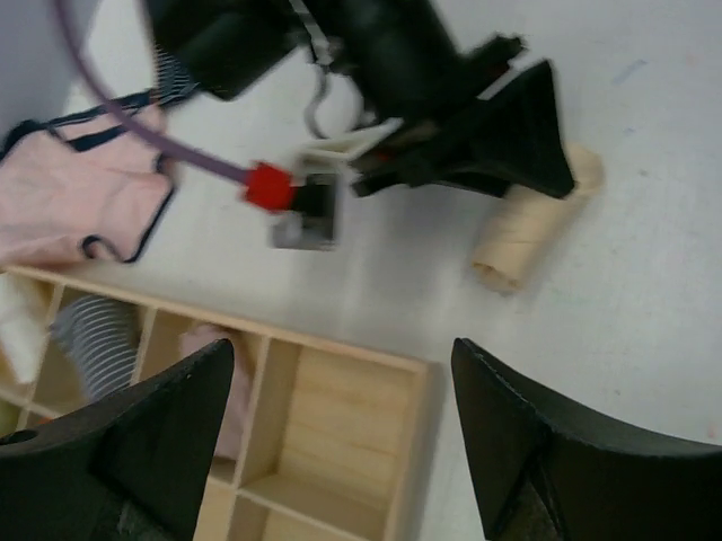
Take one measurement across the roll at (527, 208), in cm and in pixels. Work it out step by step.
Physical size ≈ 4.0 cm
Edges: (508, 192), (558, 234)
Size in the image = √((558 − 508)² + (234 − 192)²) = 65 px
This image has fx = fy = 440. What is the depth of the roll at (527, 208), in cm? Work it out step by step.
Distance = focal length × physical size ÷ size in the image = 440 × 4.0 ÷ 65 = 27.1 cm
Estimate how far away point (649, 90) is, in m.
0.299
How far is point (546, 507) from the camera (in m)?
0.075
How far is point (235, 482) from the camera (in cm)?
29.9
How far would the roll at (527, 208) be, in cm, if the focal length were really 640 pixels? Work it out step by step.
Distance = focal length × physical size ÷ size in the image = 640 × 4.0 ÷ 65 = 39.4 cm
